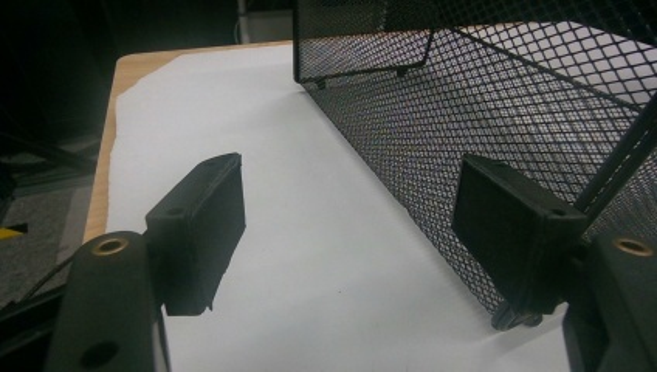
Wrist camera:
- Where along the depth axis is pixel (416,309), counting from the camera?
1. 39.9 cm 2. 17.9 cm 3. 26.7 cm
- 2. 17.9 cm
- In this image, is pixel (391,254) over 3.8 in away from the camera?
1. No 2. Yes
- 2. Yes
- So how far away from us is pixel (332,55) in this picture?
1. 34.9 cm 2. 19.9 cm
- 1. 34.9 cm
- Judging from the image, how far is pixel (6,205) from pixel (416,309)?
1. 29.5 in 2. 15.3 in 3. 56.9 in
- 3. 56.9 in
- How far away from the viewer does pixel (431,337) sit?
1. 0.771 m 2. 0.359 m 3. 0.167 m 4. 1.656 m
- 3. 0.167 m
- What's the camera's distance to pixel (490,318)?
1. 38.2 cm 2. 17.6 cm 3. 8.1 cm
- 2. 17.6 cm
